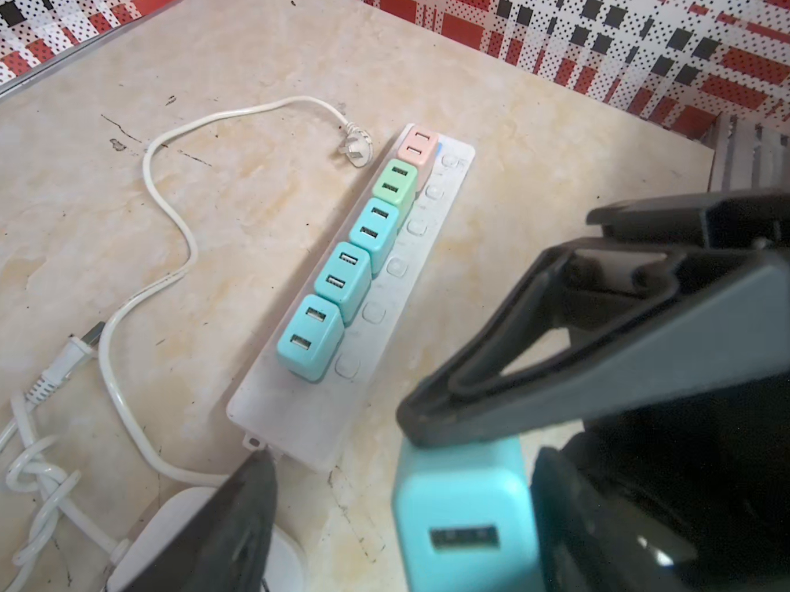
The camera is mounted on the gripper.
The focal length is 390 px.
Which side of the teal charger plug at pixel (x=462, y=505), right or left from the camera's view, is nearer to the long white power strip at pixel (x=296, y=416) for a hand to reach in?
left
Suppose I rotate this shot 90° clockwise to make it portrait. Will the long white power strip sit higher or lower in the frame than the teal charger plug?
higher
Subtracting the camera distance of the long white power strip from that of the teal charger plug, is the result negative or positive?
negative
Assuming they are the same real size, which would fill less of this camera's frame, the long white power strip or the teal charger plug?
the long white power strip
